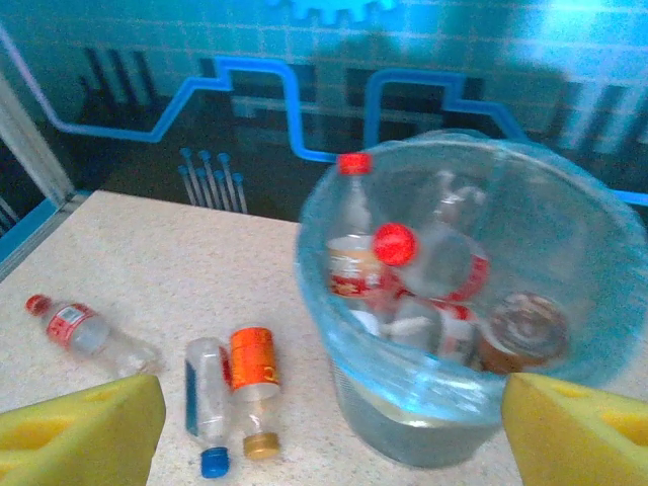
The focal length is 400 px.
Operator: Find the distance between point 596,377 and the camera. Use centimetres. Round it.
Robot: Approximately 23 centimetres.
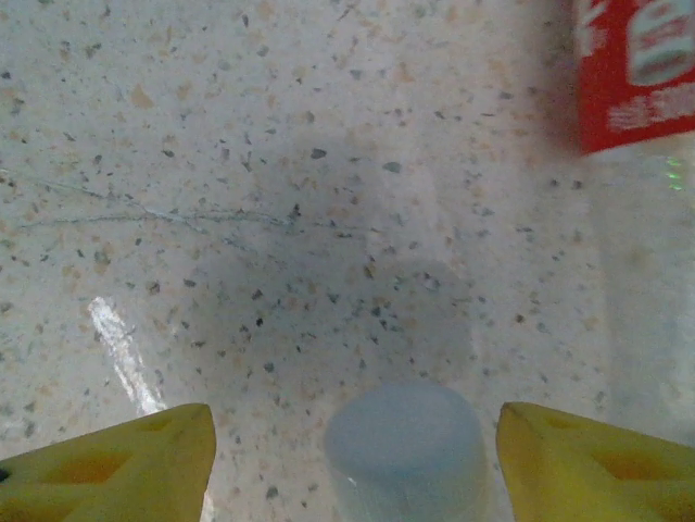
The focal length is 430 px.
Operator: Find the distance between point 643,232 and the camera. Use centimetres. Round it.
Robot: Approximately 11 centimetres.
